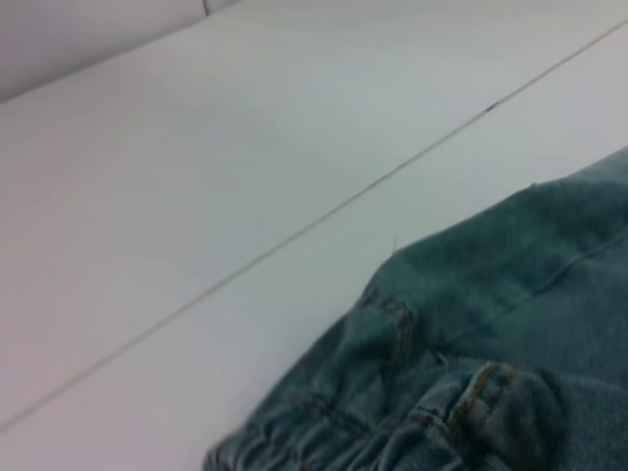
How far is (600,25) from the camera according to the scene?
2.125 feet

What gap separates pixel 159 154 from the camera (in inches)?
23.58

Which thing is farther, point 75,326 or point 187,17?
point 187,17

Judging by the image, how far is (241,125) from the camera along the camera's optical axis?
2.032 ft

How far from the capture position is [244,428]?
31.6cm

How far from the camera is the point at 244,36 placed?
2.785 feet

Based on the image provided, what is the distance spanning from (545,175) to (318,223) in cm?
17.2

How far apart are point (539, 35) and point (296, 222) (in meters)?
0.384

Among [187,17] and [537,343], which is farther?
[187,17]

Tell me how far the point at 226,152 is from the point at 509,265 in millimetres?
309

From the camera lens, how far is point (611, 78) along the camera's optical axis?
1.798ft

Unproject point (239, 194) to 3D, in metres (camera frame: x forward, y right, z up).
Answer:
(0.511, -0.058, 0.037)

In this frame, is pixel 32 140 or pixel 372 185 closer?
pixel 372 185

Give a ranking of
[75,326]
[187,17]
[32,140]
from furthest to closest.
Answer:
1. [187,17]
2. [32,140]
3. [75,326]

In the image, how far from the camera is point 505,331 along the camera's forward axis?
0.333 m

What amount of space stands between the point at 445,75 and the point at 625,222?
299 mm

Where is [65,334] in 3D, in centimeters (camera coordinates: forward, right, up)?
(40.8, -16.4, -6.5)

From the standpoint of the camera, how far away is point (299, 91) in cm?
66.3

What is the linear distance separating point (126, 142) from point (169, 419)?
0.377 meters

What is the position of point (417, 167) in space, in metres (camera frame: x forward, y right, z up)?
(0.491, 0.090, 0.058)

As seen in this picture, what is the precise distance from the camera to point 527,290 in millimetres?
352

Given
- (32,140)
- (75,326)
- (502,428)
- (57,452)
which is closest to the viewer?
(502,428)

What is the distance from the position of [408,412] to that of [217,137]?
1.279ft
